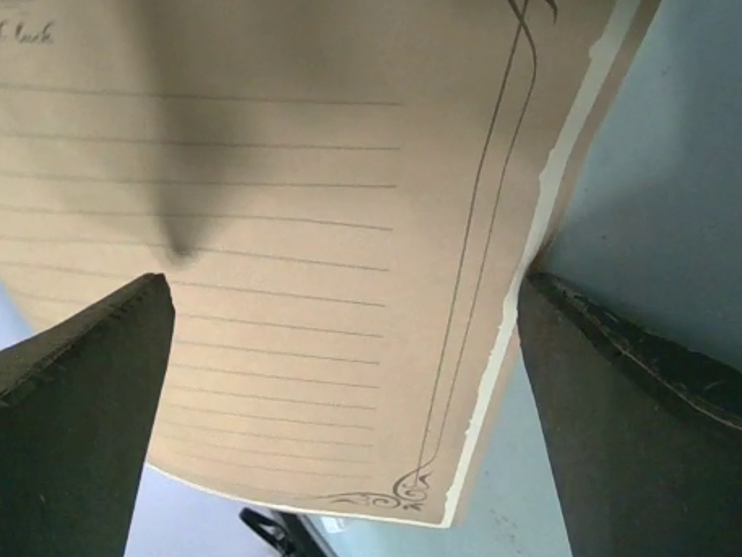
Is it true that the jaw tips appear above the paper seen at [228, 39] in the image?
no
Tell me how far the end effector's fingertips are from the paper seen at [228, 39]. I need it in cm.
5.8
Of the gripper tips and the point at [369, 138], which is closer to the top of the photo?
the point at [369, 138]
